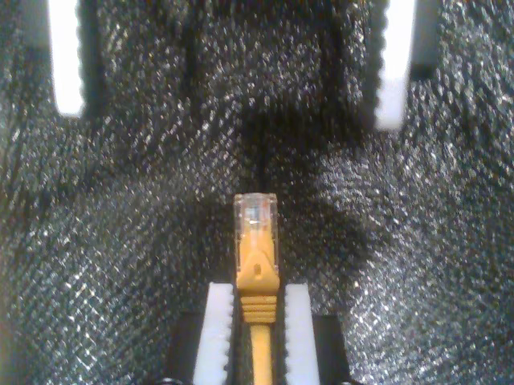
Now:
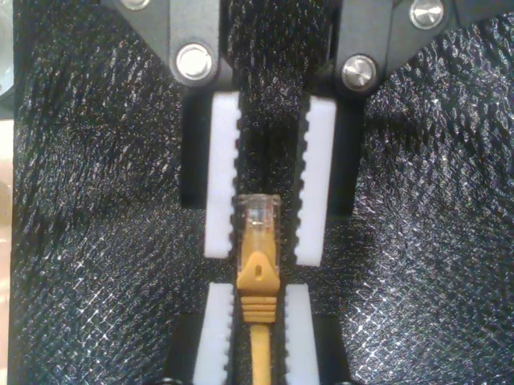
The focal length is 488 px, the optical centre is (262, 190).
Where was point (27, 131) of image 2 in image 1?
[9, 106]
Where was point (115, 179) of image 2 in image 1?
[98, 151]
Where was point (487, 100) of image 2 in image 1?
[471, 60]
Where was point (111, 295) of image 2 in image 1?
[99, 269]
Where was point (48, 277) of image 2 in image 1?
[35, 253]
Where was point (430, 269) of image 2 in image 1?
[417, 233]
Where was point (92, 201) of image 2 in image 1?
[76, 175]
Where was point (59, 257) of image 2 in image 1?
[45, 233]
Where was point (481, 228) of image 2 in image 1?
[467, 190]
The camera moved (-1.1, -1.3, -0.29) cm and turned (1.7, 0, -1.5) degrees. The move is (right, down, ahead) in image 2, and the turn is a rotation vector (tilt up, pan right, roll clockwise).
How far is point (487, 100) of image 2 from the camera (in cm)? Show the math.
Match in image 1: (471, 60)
Lens distortion: small
Without the rotation = (471, 60) rotated by (-1.7, 0, 1.5) degrees = (473, 81)
Disparity in y = 81 - 100 = -19 px
Pixels from centre = 81 - 190 = -109 px
Depth = (focal length * move down - pixels from centre * move ahead) / disparity = (488 * (-1.3) - (-109) * (-0.29)) / (-19) = (-634.4 - 31.61) / (-19) = -666.01 / (-19) = 35.1 cm
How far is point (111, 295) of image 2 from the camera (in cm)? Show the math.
Match in image 1: (99, 269)
Lens distortion: small
Without the rotation = (99, 269) rotated by (-1.7, 0, 1.5) degrees = (96, 280)
Disparity in x = 96 - 111 = -15 px
Pixels from centre = 96 - 262 = -166 px
Depth = (focal length * move right - pixels from centre * move ahead) / disparity = (488 * (-1.1) - (-166) * (-0.29)) / (-15) = (-536.8 - 48.14) / (-15) = -584.94 / (-15) = 39.0 cm
